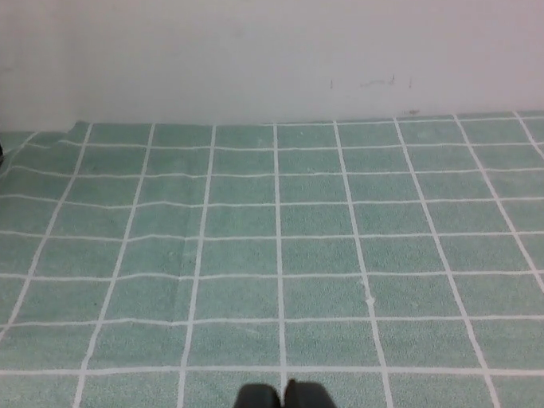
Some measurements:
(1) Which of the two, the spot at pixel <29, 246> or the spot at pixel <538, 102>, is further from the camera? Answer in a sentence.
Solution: Looking at the spot at pixel <29, 246> and the spot at pixel <538, 102>, the one further back is the spot at pixel <538, 102>.
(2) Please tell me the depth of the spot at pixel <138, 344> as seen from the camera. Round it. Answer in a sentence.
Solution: The camera is separated from the spot at pixel <138, 344> by 0.41 meters.
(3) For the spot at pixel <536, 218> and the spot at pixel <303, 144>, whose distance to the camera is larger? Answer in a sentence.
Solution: Ranking the spot at pixel <536, 218> and the spot at pixel <303, 144> by depth, the farther comes out as the spot at pixel <303, 144>.
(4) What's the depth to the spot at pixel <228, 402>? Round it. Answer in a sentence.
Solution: In camera coordinates, the spot at pixel <228, 402> has a depth of 0.37 meters.
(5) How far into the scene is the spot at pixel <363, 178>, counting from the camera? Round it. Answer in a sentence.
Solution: From the lens, the spot at pixel <363, 178> is about 0.56 meters away.
